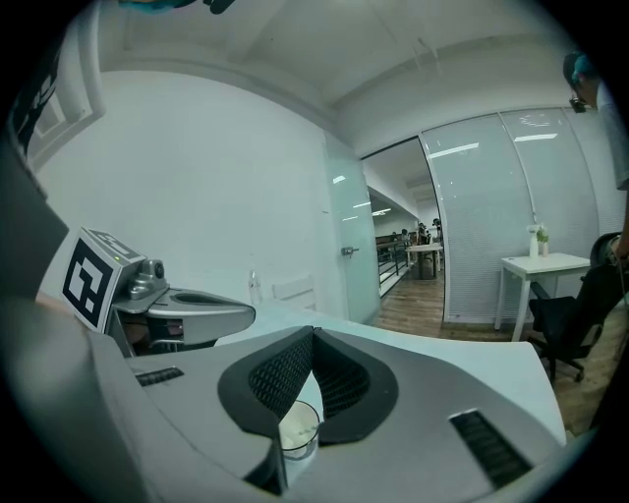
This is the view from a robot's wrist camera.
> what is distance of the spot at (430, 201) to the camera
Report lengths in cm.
about 301 cm
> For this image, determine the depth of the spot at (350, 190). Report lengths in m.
about 1.60 m
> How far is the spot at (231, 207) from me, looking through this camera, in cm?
about 81 cm
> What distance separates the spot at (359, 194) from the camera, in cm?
about 174 cm
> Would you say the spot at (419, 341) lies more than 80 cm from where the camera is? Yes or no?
no
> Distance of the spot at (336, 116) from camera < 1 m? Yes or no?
no
